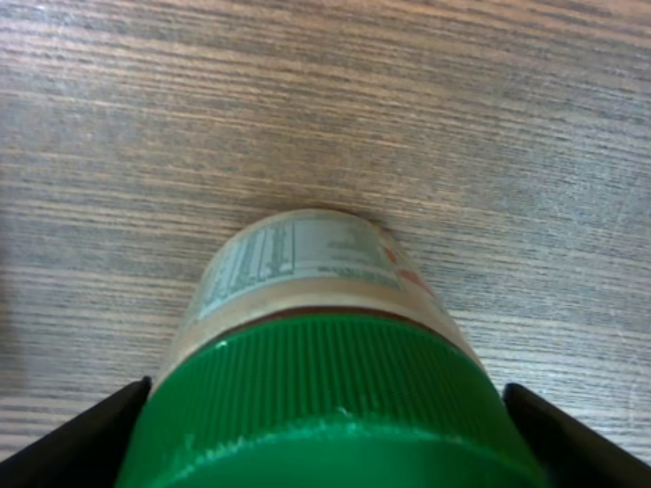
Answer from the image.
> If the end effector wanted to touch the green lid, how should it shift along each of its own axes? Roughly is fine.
right 0.00 m, up 0.03 m, back 0.03 m
